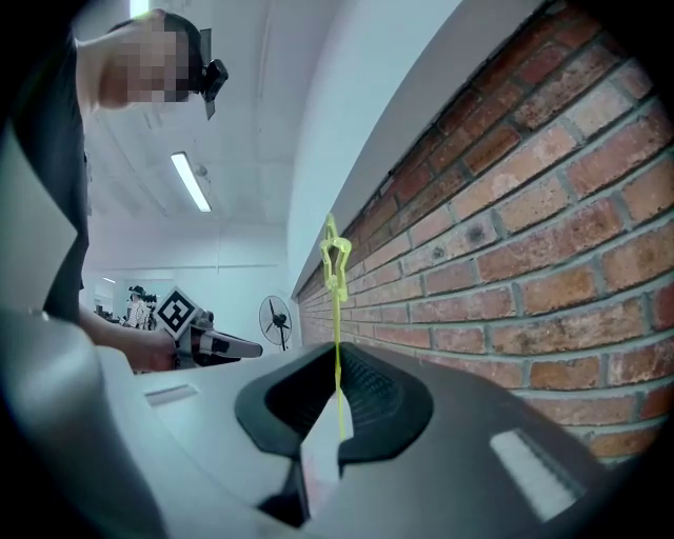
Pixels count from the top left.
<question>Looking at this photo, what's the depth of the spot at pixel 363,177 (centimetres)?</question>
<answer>36.6</answer>
